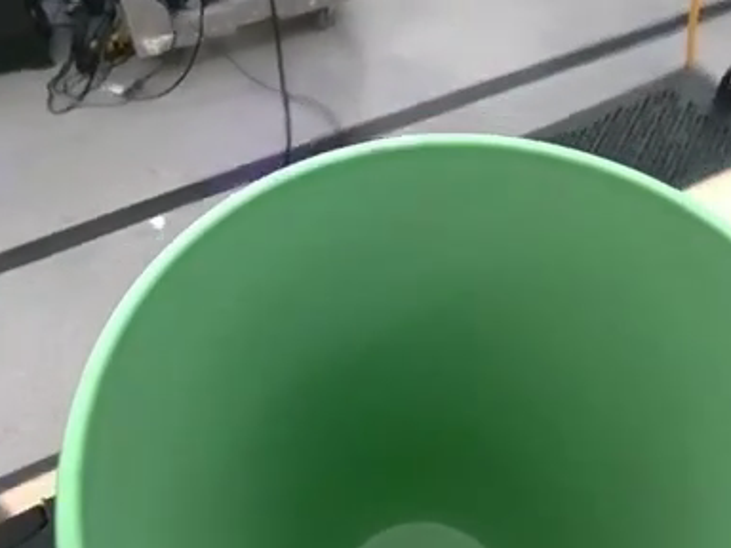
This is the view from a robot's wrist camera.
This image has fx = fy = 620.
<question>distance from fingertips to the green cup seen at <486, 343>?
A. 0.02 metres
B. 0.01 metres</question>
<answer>A</answer>
